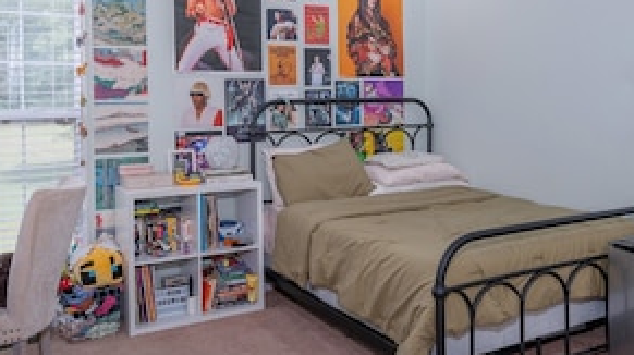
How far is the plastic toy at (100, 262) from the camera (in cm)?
346.5
